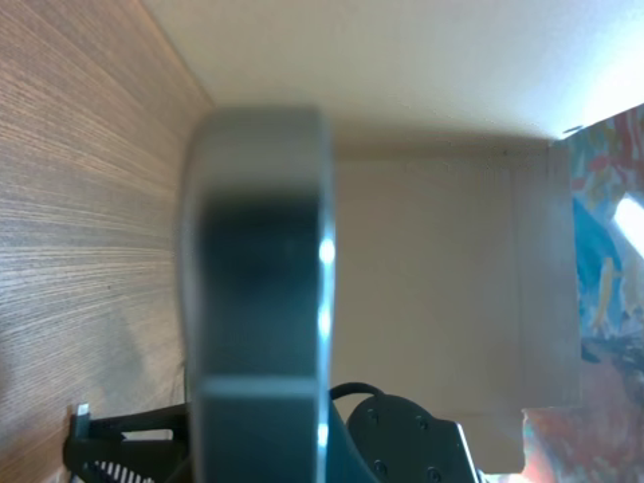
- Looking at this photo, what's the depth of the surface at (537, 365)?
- 110.5 centimeters
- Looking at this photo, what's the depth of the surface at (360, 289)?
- 108.9 centimeters
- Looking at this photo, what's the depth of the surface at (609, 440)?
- 266.1 centimeters
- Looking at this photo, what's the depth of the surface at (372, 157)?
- 109.9 centimeters
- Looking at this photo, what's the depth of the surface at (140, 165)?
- 38.3 centimeters
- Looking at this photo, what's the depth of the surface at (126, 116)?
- 35.6 centimeters
